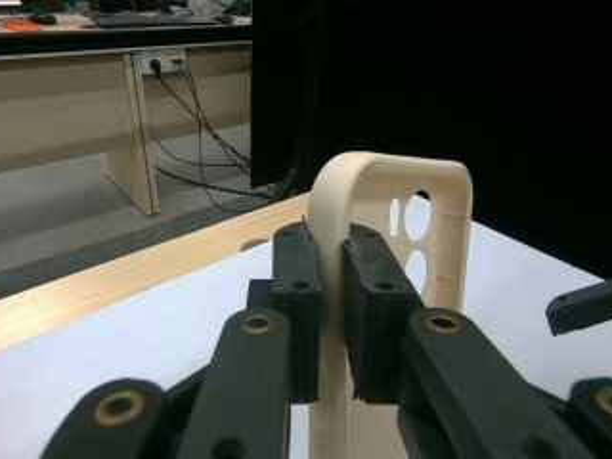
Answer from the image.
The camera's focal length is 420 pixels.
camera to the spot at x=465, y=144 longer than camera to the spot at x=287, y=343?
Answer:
Yes.
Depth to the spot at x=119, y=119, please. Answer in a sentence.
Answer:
From where the picture was taken, the spot at x=119, y=119 is about 1.52 metres away.
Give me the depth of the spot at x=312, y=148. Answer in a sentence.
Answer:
The distance from the camera to the spot at x=312, y=148 is 1.50 metres.
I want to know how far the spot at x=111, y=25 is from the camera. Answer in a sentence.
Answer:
The scene depth at the spot at x=111, y=25 is 1.23 metres.
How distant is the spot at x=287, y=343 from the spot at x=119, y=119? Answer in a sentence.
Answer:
The estimated distance from the spot at x=287, y=343 to the spot at x=119, y=119 is 1.67 metres.
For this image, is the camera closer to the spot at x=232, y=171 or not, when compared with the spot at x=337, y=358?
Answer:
No.
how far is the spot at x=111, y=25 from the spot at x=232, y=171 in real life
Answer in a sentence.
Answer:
A string stretched from the spot at x=232, y=171 to the spot at x=111, y=25 would measure 1.04 metres.
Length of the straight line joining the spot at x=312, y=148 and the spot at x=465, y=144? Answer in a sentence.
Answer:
The Euclidean distance from the spot at x=312, y=148 to the spot at x=465, y=144 measures 0.55 metres.
